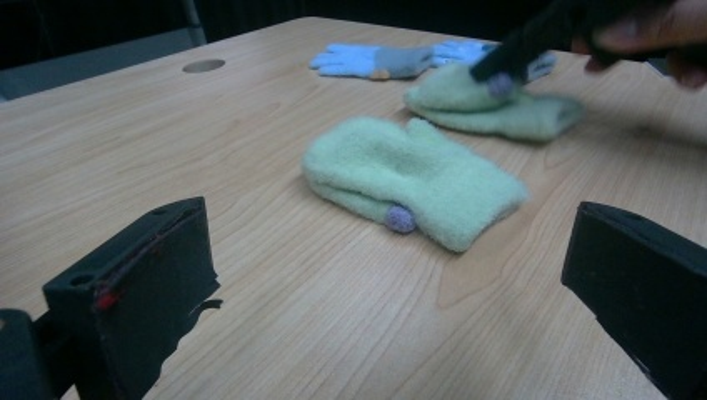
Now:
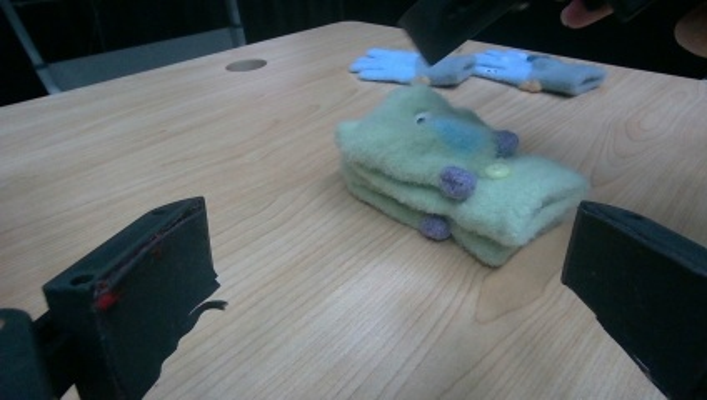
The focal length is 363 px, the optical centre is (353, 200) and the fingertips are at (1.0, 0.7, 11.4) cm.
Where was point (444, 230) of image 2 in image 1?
[410, 223]
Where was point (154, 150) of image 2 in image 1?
[108, 158]
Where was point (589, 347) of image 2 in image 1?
[544, 322]
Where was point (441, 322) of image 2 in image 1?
[403, 310]
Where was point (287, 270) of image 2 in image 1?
[251, 271]
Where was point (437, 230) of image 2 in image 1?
[403, 223]
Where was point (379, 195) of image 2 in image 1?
[343, 193]
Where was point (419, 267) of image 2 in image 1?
[381, 259]
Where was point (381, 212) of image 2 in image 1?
[344, 209]
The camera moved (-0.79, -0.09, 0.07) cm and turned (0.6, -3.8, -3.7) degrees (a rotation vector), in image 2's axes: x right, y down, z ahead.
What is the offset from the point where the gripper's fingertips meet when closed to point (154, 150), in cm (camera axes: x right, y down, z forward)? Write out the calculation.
Same point in image 1: (108, 158)
Lens distortion: small
With the camera's turn undone = (108, 158) rotated by (-0.6, 3.8, 3.7) degrees = (145, 149)
Shift in x = 145 - 154 = -9 px, too small to triangulate
Estimated depth ≈ 27.5 cm
Right of the camera = (x - centre x) * depth / focal length = (154 - 353) * 27.5 / 363 = -15.1 cm
Down from the camera = (y - centre y) * depth / focal length = (150 - 200) * 27.5 / 363 = -3.8 cm
From the fingertips = (right, down, depth) - fingertips = (-15.1, -3.8, 27.5) - (1.0, 0.7, 11.4) = (-16.1, -4.5, 16.1) cm
Is that point where the fingertips would close? no
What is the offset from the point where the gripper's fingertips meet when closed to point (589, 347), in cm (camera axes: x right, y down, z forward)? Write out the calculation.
Same point in image 1: (544, 322)
Lens distortion: small
With the camera's turn undone = (544, 322) rotated by (-0.6, 3.8, 3.7) degrees = (568, 344)
Shift in x = 568 - 589 = -21 px
Pixels from centre = 568 - 353 = 215 px
Depth = (focal length * move right - pixels from centre * move ahead) / shift = (363 * (-0.79) - 215 * 0.07) / (-21) = (-286.77 - 15.05) / (-21) = -301.82 / (-21) = 14.4 cm
Right of the camera ≈ 9.5 cm
Down from the camera ≈ 5.9 cm
From the fingertips = (right, down, depth) - fingertips = (9.5, 5.9, 14.4) - (1.0, 0.7, 11.4) = (8.5, 5.2, 3.0) cm
Is that point where the fingertips would close? no
